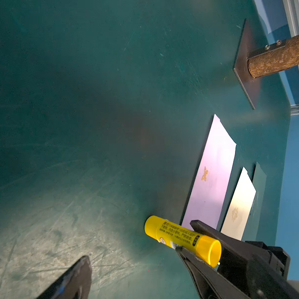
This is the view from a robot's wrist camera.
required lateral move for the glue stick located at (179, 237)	right
